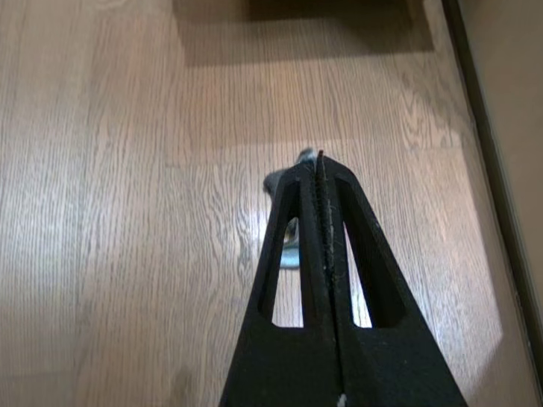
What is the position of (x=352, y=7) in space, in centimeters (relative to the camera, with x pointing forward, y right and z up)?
(86.4, 14.7, 35.8)

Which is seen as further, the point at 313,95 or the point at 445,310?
the point at 313,95

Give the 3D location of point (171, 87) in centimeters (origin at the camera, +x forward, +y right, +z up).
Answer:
(80.8, -16.8, 19.6)

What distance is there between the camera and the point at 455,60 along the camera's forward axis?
0.82m

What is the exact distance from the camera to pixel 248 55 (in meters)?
0.83

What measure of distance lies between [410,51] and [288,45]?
213mm

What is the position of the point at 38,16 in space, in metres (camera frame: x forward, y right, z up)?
(0.860, -0.418, 0.336)

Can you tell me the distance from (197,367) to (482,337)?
1.291 ft

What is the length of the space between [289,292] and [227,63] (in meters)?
0.41

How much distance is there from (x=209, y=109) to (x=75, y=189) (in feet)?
0.80

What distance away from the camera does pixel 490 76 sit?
2.310 ft

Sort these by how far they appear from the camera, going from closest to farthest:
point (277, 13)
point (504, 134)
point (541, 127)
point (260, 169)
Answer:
point (541, 127) < point (504, 134) < point (260, 169) < point (277, 13)

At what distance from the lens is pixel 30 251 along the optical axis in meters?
0.72

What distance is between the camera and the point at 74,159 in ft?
2.51

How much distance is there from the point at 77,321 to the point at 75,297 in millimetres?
35

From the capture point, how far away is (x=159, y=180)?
2.465 ft

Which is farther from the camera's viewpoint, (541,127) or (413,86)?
(413,86)

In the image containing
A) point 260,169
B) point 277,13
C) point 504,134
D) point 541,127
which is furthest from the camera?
point 277,13

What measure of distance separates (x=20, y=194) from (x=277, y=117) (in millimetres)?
419

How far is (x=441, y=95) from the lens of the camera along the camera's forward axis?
0.80 metres

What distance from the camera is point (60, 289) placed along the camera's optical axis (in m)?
0.70

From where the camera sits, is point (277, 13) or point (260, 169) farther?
point (277, 13)

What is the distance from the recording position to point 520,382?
2.112ft
